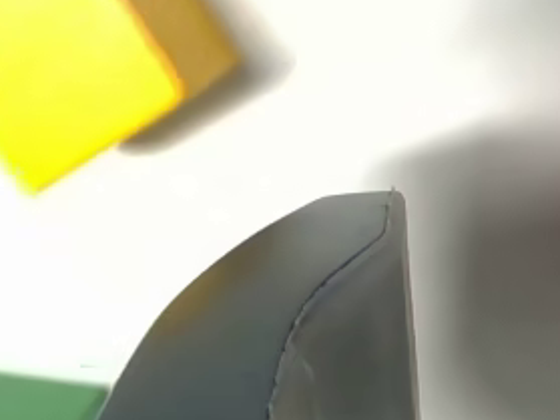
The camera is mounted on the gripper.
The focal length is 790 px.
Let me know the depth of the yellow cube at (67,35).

14.8 cm.

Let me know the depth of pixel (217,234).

20.1 cm.

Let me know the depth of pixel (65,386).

22.4 cm.

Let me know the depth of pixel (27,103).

15.4 cm.

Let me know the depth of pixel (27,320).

22.2 cm.

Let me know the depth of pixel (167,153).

19.7 cm.

